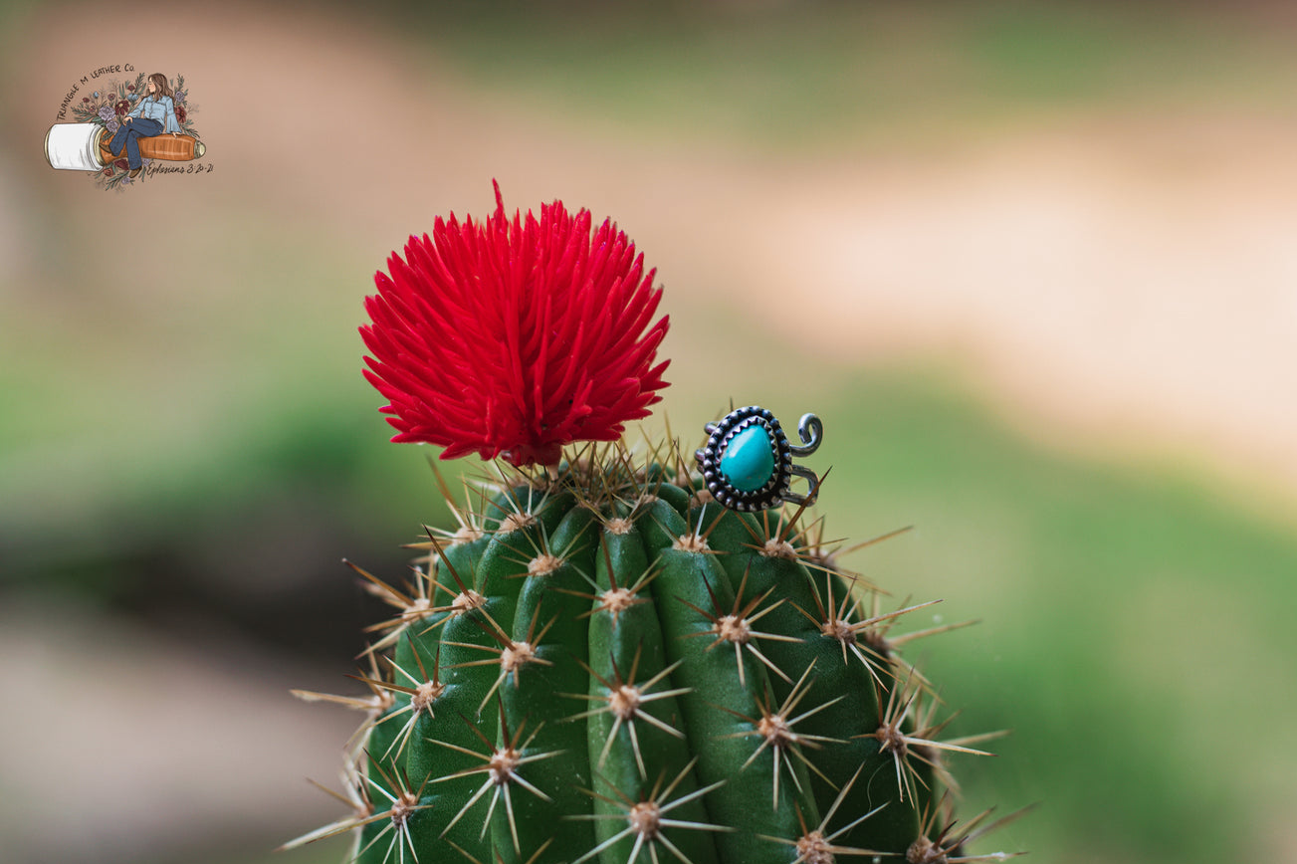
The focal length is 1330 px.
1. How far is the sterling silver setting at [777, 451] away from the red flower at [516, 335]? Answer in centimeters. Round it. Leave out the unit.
4
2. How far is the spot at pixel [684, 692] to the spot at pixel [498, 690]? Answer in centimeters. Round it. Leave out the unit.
3
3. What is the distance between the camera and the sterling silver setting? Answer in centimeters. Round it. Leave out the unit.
21
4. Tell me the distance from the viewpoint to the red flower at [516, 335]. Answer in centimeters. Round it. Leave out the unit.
20
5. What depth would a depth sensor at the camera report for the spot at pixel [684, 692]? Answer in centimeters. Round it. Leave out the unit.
20
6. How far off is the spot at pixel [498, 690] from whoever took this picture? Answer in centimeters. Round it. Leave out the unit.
20
